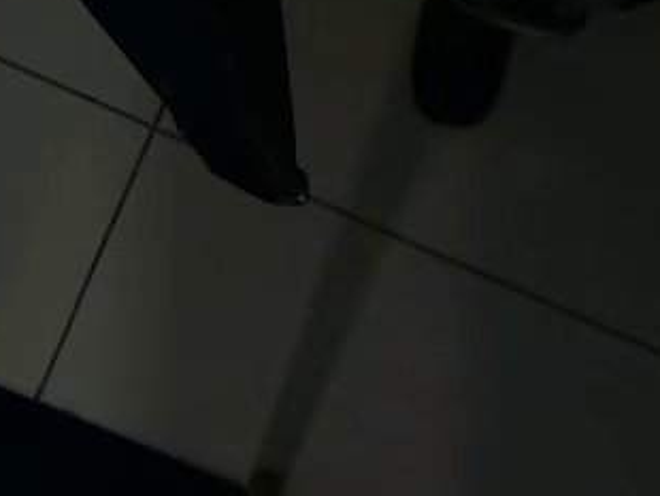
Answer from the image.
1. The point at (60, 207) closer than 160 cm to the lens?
Yes.
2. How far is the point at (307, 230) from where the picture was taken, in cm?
Approximately 68.1 cm.
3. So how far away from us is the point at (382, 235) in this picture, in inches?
Approximately 26.5 in.
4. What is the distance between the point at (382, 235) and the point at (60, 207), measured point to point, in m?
Approximately 0.254 m.
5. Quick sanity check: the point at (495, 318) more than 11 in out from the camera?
Yes.
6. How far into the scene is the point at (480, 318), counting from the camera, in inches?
Approximately 26.3 in.
